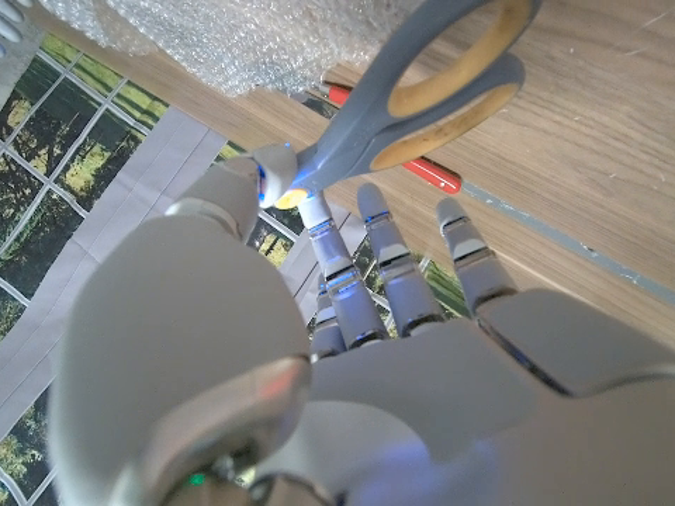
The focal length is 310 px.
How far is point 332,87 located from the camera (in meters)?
0.292

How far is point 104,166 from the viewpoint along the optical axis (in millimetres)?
614

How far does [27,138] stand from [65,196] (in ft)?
0.541

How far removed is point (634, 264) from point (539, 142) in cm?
15.1

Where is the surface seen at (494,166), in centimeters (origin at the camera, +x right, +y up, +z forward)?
(13.1, 6.7, 27.8)

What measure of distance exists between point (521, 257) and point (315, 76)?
301 millimetres

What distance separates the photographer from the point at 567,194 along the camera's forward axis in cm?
26.2

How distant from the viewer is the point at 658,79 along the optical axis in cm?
16.6

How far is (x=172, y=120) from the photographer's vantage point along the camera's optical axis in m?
0.632

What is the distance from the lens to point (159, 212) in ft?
1.945

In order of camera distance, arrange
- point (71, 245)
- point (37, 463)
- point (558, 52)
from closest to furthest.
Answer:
point (558, 52) → point (37, 463) → point (71, 245)

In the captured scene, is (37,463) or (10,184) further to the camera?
(10,184)

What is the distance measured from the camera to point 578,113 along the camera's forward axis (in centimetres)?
20.0

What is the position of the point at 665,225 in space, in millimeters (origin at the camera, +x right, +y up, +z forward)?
(226, 17, 238)

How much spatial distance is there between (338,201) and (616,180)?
1.320 ft

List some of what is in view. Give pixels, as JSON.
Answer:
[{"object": "scissors", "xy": [416, 92]}]

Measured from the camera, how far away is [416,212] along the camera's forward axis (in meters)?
0.439

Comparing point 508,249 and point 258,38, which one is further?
point 508,249
